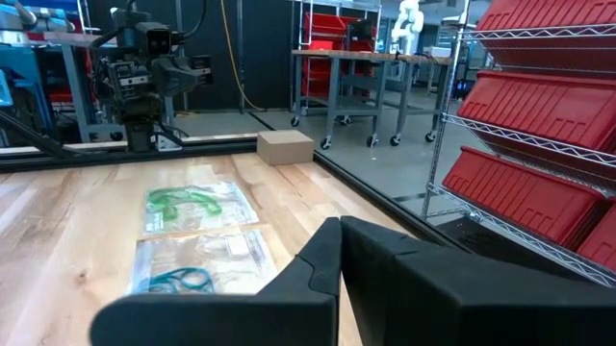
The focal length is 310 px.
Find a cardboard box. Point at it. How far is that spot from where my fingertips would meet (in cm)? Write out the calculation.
Where the fingertips would meet: pixel (340, 227), depth ≈ 10.9 cm
Cardboard box: pixel (285, 147), depth ≈ 69.1 cm
Ahead = object depth - fingertip depth = 69.1 - 10.9 = 58.2 cm
Right of the fingertips ≈ -6.4 cm
Down from the fingertips ≈ -7.9 cm
Total distance = √(ahead² + right² + down²) = √(58.2² + (-6.4)² + (-7.9)²) = 59.1 cm
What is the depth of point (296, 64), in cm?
429.7
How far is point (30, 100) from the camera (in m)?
2.129
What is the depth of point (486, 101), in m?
1.252
